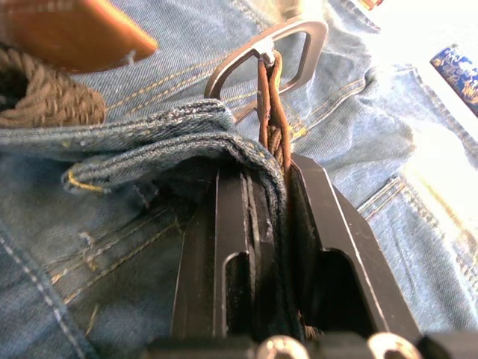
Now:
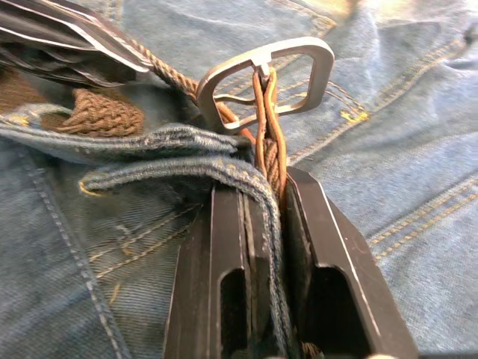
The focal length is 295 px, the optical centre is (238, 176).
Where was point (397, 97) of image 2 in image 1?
[324, 119]
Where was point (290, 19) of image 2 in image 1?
[235, 12]
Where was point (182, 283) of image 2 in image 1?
on the gripper
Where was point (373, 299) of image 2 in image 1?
on the gripper
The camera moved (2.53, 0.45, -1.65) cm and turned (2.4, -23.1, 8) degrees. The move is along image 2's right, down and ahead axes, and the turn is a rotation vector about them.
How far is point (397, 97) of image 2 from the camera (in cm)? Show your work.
Same point in image 1: (324, 119)
Lens distortion: small
With the camera's turn undone = (324, 119) rotated by (-2.4, 23.1, -8) degrees = (467, 97)
Shift in x = 467 - 397 = 70 px
Pixels from centre = 467 - 238 = 229 px
Depth = (focal length · move right - pixels from centre · move ahead) / shift = (295 · 2.53 - 229 · (-1.65)) / 70 = (746.35 - (-377.85)) / 70 = 1124.2 / 70 = 16.1 cm
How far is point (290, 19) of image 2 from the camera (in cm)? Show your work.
Same point in image 1: (235, 12)
Lens distortion: small
With the camera's turn undone = (235, 12) rotated by (-2.4, 23.1, -8) degrees = (334, 12)
Shift in x = 334 - 290 = 44 px
Pixels from centre = 334 - 238 = 96 px
Depth = (focal length · move right - pixels from centre · move ahead) / shift = (295 · 2.53 - 96 · (-1.65)) / 44 = (746.35 - (-158.4)) / 44 = 904.75 / 44 = 20.6 cm
